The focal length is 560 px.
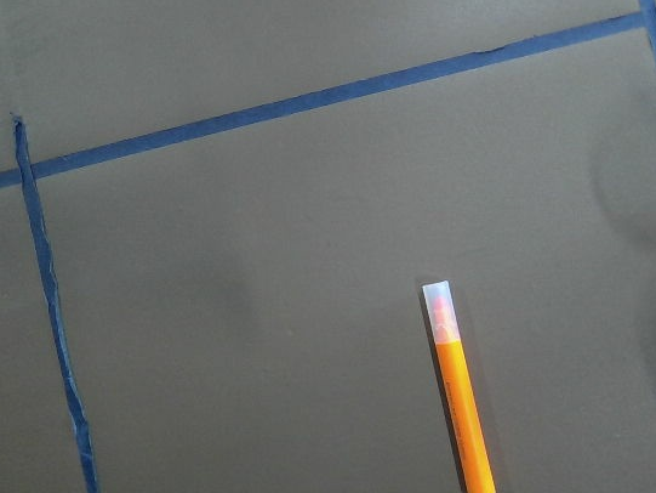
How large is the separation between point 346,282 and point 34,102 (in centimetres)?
22.9

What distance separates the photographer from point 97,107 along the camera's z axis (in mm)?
365

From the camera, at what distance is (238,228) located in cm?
35.3

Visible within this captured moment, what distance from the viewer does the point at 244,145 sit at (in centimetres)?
35.6

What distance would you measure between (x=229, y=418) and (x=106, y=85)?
0.730 feet

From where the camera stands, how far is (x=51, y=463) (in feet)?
1.151

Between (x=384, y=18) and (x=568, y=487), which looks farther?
(x=384, y=18)

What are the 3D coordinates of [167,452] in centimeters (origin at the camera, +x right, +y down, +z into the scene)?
(-9.8, 12.6, 34.6)

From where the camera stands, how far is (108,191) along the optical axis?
360mm

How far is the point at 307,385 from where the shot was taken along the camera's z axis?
1.123 ft

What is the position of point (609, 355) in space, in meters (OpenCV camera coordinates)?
(0.168, 0.065, 0.330)

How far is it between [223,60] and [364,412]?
0.771 ft

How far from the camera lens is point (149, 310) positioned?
0.353 meters

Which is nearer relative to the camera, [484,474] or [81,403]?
[484,474]

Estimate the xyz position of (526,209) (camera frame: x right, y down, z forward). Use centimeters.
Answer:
(12.1, -2.3, 34.0)

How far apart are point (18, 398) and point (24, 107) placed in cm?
18.4

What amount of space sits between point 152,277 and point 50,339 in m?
0.075

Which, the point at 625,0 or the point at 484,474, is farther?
the point at 625,0

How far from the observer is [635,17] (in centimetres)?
34.3

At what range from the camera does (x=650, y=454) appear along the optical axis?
32.3cm

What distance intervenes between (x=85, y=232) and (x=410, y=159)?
20.8 centimetres
